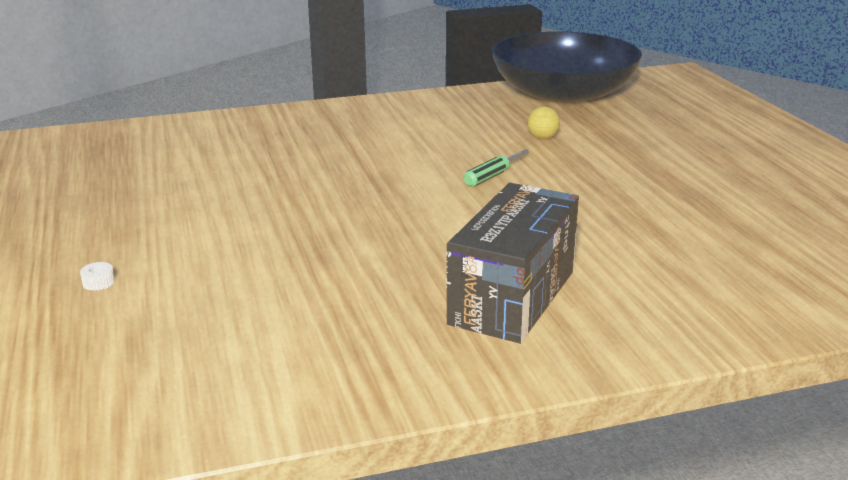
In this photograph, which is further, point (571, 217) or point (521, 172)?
point (521, 172)

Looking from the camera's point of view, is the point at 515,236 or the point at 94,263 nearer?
the point at 515,236

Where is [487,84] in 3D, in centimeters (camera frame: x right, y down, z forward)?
(8.8, -21.4, 131.8)

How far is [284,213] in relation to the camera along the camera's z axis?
37.61 inches

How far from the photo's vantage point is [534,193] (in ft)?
2.666

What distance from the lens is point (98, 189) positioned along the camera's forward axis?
1.010 m

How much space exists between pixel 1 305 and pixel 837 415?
1817 mm

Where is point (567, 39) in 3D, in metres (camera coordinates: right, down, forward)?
(0.202, -0.282, 1.345)

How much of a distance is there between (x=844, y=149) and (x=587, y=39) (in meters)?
0.391

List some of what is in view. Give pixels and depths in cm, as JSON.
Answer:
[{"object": "gear", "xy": [97, 276], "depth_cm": 81.7}, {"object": "box", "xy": [511, 261], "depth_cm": 71.4}]

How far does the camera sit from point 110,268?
82.7cm

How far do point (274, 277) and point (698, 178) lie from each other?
476 millimetres

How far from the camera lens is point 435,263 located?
86.1 centimetres

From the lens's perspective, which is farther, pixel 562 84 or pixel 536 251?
pixel 562 84

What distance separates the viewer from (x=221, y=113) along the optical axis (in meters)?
1.219

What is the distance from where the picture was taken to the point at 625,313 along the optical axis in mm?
783

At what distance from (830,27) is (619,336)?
3708 millimetres

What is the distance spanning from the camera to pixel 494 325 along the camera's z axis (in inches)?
29.39
